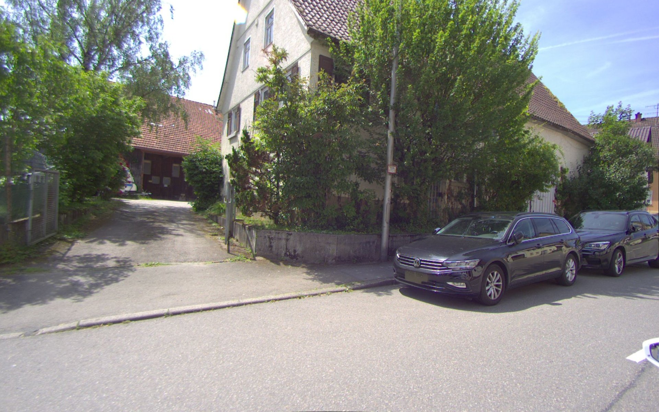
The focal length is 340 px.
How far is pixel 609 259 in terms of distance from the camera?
794 centimetres

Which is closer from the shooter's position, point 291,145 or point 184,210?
point 291,145

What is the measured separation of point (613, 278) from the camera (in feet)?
24.6

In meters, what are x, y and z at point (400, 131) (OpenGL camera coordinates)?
(1.66, 1.82, -8.26)

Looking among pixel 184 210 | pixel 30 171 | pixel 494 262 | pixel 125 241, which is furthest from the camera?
pixel 184 210

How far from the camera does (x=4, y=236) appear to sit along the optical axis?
6.36 m

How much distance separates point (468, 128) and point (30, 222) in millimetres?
9958

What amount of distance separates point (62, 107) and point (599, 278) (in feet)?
40.3

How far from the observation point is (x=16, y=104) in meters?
6.41

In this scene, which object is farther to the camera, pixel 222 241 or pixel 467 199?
pixel 467 199

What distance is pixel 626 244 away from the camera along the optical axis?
839 centimetres

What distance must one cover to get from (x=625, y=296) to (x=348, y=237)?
5.29 meters

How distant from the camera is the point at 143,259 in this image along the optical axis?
7130 millimetres

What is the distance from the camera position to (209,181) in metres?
16.1

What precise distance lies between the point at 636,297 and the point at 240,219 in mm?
9523

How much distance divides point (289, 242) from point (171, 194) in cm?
2898

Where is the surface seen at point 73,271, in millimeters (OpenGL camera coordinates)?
(-4668, -1092, -6116)

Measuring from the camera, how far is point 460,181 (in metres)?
12.9

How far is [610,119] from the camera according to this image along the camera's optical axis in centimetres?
1986

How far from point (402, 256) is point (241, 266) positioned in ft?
11.0

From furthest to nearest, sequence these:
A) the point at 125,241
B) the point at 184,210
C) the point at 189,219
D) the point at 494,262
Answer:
the point at 184,210 > the point at 189,219 > the point at 125,241 > the point at 494,262

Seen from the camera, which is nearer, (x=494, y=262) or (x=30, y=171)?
(x=494, y=262)

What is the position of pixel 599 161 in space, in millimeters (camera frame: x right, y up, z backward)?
(13723, 2320, -17331)
